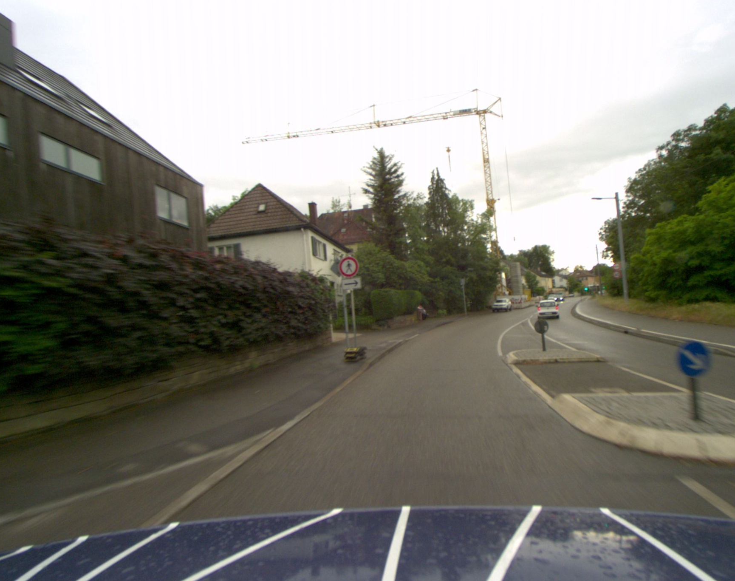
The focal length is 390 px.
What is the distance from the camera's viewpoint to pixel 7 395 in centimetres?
501

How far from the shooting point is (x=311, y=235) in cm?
2660

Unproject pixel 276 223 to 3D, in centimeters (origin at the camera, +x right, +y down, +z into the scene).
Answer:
(-590, -440, 2697)

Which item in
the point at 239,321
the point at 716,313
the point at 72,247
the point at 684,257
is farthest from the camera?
the point at 684,257

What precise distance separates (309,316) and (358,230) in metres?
34.0

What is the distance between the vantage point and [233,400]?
7336 millimetres

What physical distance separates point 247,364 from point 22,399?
16.4 feet

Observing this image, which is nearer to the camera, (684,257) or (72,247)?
(72,247)

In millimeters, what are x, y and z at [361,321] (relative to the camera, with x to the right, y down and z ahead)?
(-269, 2117, 25763)

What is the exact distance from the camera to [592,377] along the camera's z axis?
25.4ft

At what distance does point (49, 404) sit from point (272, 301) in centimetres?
578

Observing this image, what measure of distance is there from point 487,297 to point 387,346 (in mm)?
39203

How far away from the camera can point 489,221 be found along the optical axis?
5285 cm

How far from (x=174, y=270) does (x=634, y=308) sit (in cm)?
2591

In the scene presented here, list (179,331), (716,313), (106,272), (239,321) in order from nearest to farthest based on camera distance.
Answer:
(106,272) < (179,331) < (239,321) < (716,313)

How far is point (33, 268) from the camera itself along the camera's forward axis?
5.35m

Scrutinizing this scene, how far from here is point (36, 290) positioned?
5.20 meters

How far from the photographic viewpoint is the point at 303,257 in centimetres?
2630

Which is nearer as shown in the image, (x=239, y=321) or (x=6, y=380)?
(x=6, y=380)

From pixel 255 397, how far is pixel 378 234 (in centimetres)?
3552

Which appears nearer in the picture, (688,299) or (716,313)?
(716,313)

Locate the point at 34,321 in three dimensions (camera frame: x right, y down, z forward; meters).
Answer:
(-4.07, 0.40, 5.23)

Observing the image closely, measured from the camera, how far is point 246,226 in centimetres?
2761
